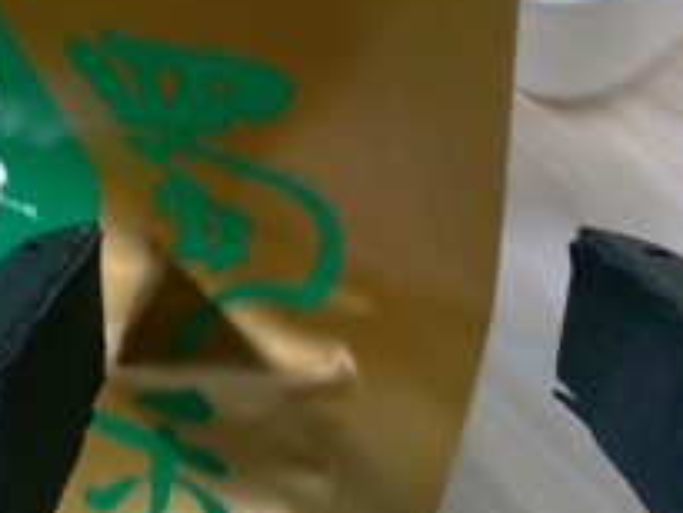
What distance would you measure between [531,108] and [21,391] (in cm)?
15.7

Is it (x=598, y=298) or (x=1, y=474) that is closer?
(x=1, y=474)

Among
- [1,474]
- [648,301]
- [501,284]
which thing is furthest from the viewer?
[501,284]

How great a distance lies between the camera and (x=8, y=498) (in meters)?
0.066

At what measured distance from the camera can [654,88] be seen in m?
0.187

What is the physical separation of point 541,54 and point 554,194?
0.035m

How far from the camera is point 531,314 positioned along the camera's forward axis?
17.3 centimetres

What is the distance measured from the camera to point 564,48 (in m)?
0.161

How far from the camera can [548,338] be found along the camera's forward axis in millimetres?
170

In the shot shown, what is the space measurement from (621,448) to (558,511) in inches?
2.83

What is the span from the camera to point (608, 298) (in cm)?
9.3

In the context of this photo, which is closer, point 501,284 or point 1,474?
point 1,474

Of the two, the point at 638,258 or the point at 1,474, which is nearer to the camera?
the point at 1,474

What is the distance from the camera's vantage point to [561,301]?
0.173 meters

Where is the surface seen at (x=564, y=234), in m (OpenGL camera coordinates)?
(0.052, 0.005, -0.178)

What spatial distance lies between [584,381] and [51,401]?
0.067 metres

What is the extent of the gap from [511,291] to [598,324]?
0.267ft

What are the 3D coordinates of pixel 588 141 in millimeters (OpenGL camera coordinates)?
(61, 29, -186)

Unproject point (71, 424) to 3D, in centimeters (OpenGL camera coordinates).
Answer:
(-3.1, -2.0, -8.2)

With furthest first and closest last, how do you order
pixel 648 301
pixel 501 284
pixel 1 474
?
1. pixel 501 284
2. pixel 648 301
3. pixel 1 474

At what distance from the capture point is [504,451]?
0.535 feet

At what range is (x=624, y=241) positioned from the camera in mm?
95

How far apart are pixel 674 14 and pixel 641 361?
0.111 meters
